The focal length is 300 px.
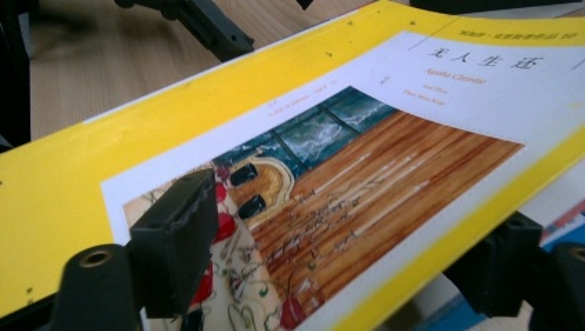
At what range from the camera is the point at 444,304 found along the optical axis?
0.121m

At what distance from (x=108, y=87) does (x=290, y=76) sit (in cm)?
16.7

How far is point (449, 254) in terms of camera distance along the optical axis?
7.2 cm

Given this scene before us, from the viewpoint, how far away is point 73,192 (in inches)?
4.85

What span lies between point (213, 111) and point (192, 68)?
12.2 centimetres

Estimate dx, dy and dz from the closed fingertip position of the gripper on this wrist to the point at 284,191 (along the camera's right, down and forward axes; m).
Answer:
(-0.012, 0.004, 0.011)

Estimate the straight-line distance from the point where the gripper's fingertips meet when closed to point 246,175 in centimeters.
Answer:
3.2

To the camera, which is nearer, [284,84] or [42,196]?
[42,196]

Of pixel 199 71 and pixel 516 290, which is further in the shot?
pixel 199 71

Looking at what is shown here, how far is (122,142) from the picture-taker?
0.138 m

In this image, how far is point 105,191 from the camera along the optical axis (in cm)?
12.4

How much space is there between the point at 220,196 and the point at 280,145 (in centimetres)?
3.5

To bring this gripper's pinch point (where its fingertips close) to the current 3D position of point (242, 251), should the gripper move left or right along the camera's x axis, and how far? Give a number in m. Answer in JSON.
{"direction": "left", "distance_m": 0.027}

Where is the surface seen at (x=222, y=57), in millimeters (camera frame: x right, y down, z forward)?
(-40, -64, 175)

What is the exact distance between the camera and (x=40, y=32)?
280 mm

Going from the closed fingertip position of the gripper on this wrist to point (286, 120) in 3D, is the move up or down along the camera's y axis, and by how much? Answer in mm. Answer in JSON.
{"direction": "up", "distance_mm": 28}

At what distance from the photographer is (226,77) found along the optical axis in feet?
0.526

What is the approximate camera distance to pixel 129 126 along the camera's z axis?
0.143 meters

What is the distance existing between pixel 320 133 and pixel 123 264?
0.098 metres

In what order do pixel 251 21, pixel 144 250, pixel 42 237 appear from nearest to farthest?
pixel 144 250, pixel 42 237, pixel 251 21

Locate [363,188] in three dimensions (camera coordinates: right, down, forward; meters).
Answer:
(0.028, 0.009, 0.116)

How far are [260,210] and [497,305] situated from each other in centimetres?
8.0

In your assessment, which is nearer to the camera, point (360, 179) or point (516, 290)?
point (516, 290)

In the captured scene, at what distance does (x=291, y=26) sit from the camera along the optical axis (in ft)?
0.895

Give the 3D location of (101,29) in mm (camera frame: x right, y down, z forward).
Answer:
(-178, -128, 279)

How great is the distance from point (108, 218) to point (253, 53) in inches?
4.59

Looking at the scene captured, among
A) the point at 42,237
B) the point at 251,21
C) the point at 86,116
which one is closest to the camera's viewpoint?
the point at 42,237
